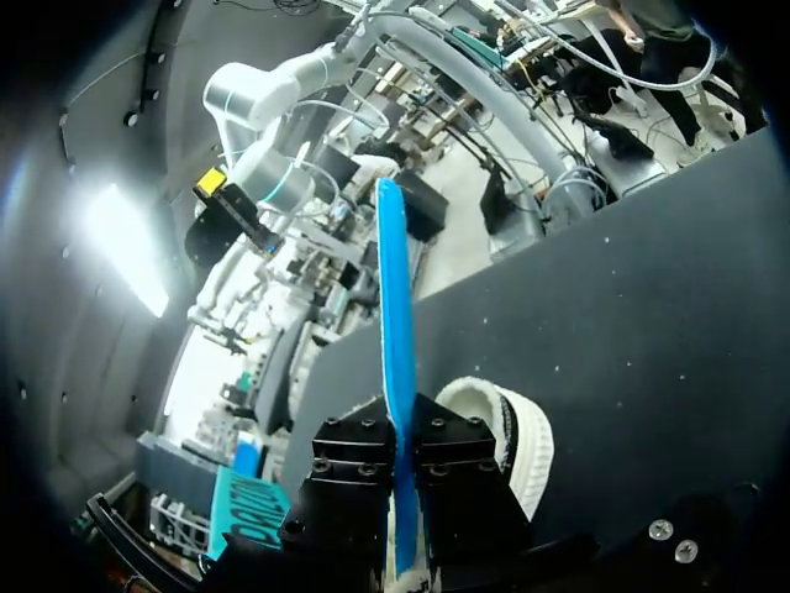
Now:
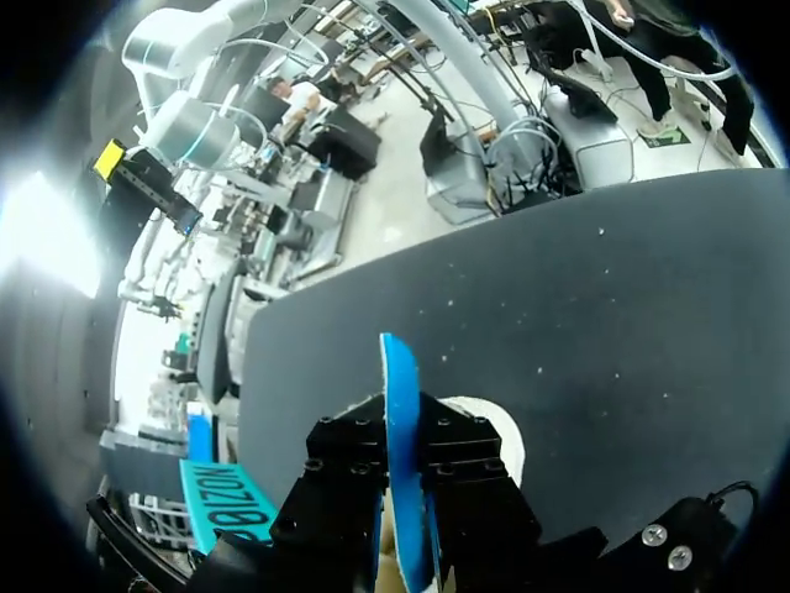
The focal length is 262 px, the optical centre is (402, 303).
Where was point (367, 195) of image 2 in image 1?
[436, 257]
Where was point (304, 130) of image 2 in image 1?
[374, 191]
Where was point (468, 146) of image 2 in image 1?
[525, 203]
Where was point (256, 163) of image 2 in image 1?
[329, 220]
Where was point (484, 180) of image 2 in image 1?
[542, 236]
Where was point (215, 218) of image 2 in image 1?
[288, 268]
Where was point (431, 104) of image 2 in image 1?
[488, 163]
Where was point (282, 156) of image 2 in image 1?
[354, 214]
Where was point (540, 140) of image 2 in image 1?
[589, 189]
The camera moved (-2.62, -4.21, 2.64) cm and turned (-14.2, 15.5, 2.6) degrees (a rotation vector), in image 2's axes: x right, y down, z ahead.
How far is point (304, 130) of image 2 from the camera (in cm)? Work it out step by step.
Same point in image 1: (374, 191)
Lens distortion: too large to triangulate
Depth by eye ~ 165.6 cm
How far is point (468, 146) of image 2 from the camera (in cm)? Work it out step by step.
Same point in image 1: (525, 203)
Lens distortion: too large to triangulate
Depth by eye ~ 82.8 cm
